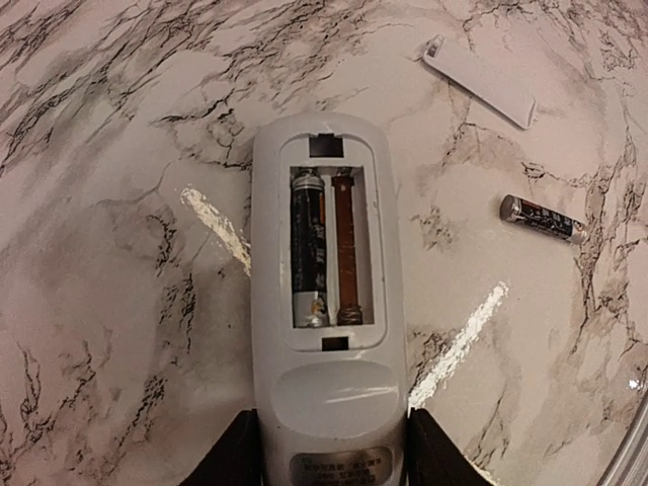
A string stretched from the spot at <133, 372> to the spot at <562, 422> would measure 164 mm.
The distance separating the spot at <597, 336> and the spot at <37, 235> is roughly 239 mm.
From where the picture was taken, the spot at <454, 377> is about 107 mm away.
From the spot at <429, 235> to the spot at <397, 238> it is 26 mm.
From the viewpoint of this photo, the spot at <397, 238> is 97 mm away.
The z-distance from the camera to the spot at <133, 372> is 95 mm.
